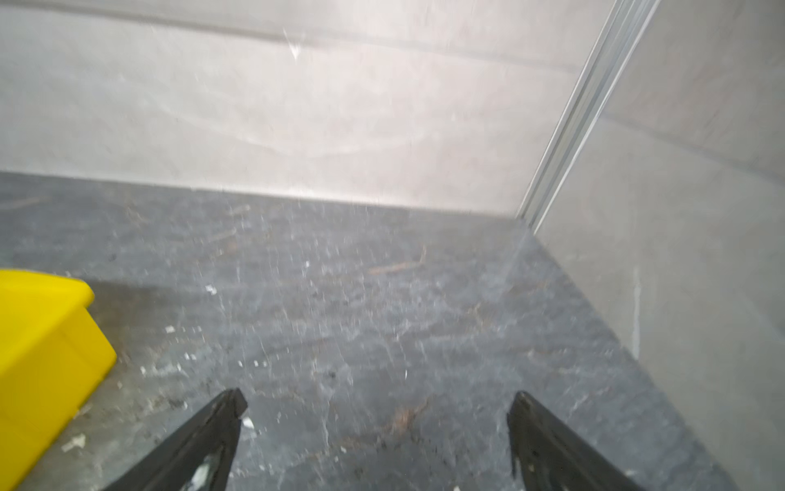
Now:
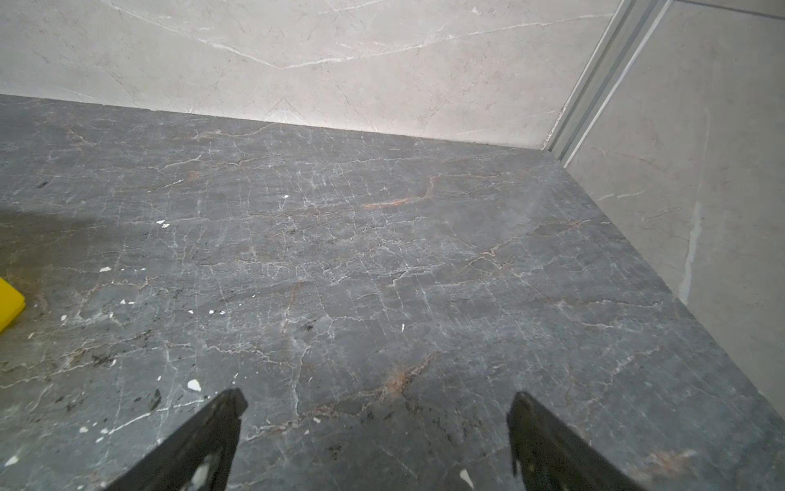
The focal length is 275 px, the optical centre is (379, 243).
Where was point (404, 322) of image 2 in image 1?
[406, 369]
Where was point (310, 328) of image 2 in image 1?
[334, 376]
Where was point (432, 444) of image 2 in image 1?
[432, 467]
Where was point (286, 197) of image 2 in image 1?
[307, 264]
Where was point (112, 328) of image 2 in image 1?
[181, 378]
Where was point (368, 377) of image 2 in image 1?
[381, 415]
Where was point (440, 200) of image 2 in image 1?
[432, 265]
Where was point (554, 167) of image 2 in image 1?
[525, 234]
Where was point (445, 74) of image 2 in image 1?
[432, 161]
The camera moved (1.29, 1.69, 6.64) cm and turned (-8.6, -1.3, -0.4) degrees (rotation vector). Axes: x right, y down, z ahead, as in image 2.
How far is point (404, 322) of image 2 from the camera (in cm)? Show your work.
Match in image 1: (406, 369)
Lens distortion: small, but non-square pixels can throw off triangulation
Depth ≈ 20.1 cm
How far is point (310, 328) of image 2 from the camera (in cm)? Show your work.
Match in image 1: (334, 376)
Lens distortion: small, but non-square pixels can throw off triangulation
Depth ≈ 19.0 cm
